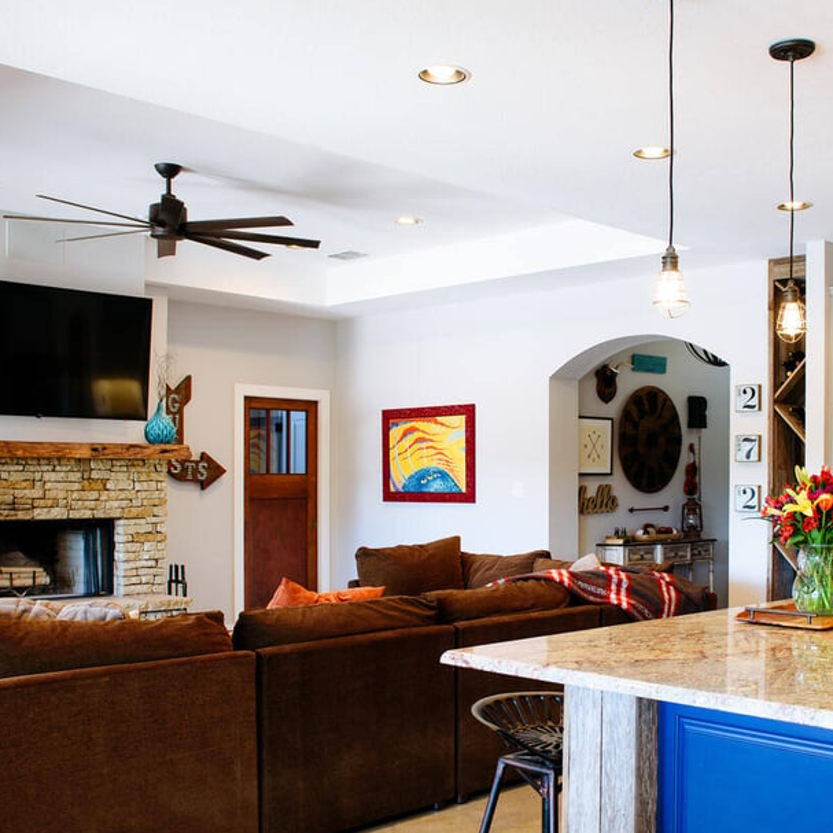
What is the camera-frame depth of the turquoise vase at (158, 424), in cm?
736.7
